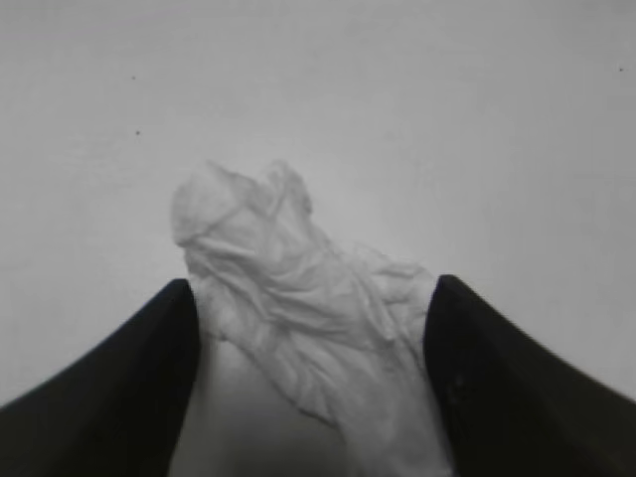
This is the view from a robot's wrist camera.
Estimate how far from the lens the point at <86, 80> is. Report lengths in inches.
5.6 inches
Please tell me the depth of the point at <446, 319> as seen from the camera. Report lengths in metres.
0.106 metres
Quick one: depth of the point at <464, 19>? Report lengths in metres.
0.149 metres
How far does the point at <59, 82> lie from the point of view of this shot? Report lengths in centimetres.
14.1 centimetres
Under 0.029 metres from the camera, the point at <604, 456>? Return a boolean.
false
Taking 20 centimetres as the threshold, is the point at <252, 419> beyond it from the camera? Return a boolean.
false
